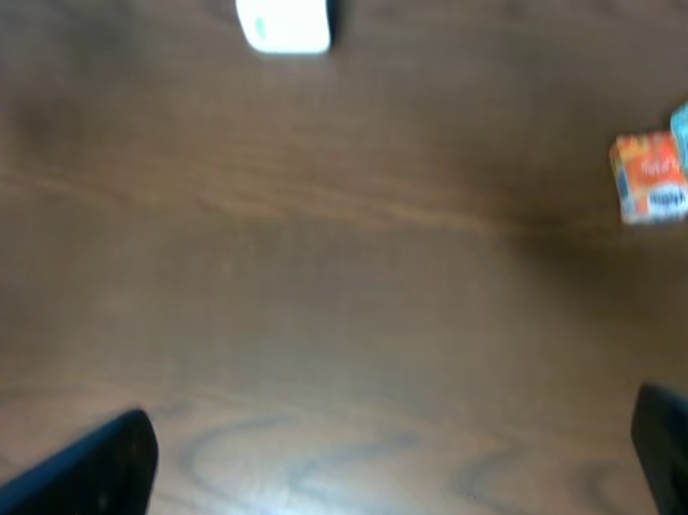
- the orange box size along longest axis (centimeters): 8
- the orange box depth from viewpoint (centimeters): 40
